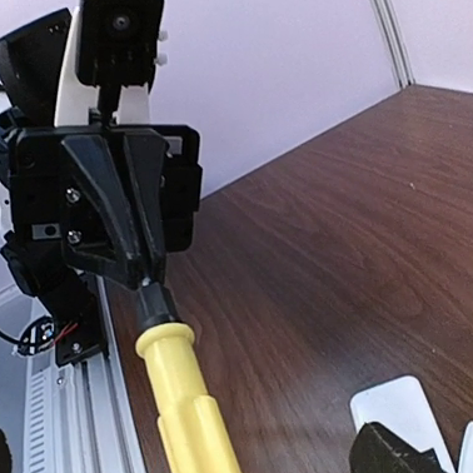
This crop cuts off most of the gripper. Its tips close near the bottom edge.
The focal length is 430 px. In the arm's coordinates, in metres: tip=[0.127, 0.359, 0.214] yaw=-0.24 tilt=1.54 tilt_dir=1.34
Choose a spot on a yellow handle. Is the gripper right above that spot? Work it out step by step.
Yellow handle: pixel (187, 414)
Going straight down, the gripper lands at: (194, 469)
Offset right in the picture ≈ 0.001 m
Offset up in the picture ≈ 0.014 m
Picture right, in the arm's axes = (cos(yaw), sin(yaw)) = (cos(-0.24), sin(-0.24)) = (0.971, -0.238)
Picture up, in the arm's axes = (-sin(yaw), cos(yaw)) = (0.238, 0.971)
Move = offset right × picture right + offset up × picture up = 0.001 × (0.971, -0.238) + 0.014 × (0.238, 0.971) = (0.004, 0.013) m
Goal = tip + move = (0.127, 0.359) + (0.004, 0.013) = (0.131, 0.372) m
Distance to move = √(0.004² + 0.013²) = 0.014 m
Lined up (within 0.02 m)? 0.014 < 0.02, so yes
